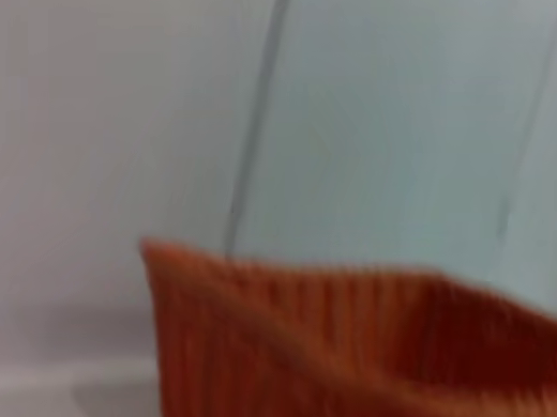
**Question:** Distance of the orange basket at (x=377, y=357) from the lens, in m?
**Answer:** About 0.515 meters from the camera.

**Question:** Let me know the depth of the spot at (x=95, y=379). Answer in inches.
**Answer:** Close to 17.8 inches.

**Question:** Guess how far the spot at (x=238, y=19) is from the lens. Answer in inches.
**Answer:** Depth: 18.5 inches.

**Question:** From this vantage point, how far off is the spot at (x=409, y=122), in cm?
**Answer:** 58.5 centimeters, roughly.

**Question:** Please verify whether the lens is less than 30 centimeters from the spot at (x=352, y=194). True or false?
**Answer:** False.

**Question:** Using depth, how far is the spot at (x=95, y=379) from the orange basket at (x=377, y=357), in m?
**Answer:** roughly 0.212 meters

